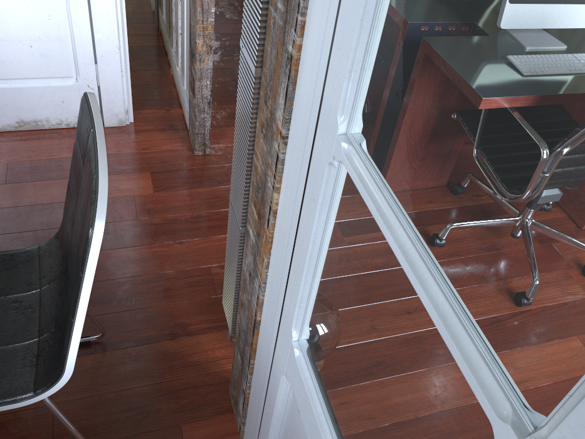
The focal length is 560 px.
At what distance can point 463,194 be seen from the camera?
48 centimetres

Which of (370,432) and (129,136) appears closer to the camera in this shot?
(370,432)

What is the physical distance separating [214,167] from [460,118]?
2069 millimetres

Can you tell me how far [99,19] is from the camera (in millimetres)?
2225

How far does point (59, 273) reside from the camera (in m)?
1.32

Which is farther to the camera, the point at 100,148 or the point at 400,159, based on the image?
the point at 100,148

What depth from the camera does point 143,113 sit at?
2.70m

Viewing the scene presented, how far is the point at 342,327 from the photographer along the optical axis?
792 millimetres

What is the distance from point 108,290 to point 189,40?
43.9 inches

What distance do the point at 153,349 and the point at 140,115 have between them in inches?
52.1

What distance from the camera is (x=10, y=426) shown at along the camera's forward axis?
1.56 metres

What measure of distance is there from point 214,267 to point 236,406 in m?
0.58

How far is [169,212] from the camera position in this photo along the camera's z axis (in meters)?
2.23

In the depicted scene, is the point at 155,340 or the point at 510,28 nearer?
the point at 510,28

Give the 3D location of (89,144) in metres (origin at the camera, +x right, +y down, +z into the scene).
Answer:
(-0.39, -0.14, 1.06)

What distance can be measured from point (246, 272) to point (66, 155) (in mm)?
1482

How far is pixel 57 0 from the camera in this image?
215cm

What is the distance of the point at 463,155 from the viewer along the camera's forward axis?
0.47m

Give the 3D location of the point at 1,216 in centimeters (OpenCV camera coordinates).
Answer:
(-110, -1, 210)

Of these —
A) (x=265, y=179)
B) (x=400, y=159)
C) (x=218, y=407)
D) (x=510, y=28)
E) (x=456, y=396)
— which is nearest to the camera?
(x=510, y=28)

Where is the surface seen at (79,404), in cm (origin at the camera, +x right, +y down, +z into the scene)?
(-61, 53, 162)

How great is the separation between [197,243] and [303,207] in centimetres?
134

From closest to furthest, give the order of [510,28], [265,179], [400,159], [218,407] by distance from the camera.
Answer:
[510,28] < [400,159] < [265,179] < [218,407]
